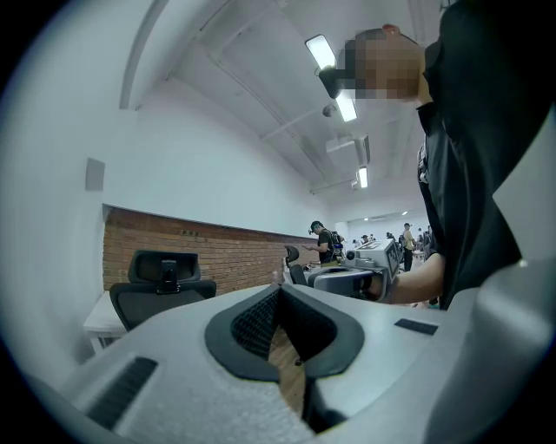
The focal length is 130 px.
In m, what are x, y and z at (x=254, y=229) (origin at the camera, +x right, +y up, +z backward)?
(-0.366, -0.148, -1.867)

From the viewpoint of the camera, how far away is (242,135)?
187.1cm

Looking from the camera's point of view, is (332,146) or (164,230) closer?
(164,230)

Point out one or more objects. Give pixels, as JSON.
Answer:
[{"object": "chair", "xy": [162, 290]}]

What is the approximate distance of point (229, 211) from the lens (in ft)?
5.12

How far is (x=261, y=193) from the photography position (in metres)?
2.11

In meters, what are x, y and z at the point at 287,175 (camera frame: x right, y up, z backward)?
(0.172, 0.987, -2.886)

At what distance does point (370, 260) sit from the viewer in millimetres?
202

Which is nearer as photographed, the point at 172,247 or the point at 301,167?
the point at 172,247

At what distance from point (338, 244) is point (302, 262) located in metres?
1.18

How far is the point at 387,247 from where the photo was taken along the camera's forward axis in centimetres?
19.5

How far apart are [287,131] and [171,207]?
2.24 m

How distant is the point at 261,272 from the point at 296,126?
2.71 meters

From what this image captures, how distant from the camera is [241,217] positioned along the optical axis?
5.573 ft

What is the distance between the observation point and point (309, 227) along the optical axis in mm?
3539

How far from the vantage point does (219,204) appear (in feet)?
4.76

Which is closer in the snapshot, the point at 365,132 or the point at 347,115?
the point at 347,115

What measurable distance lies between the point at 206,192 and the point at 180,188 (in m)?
0.29
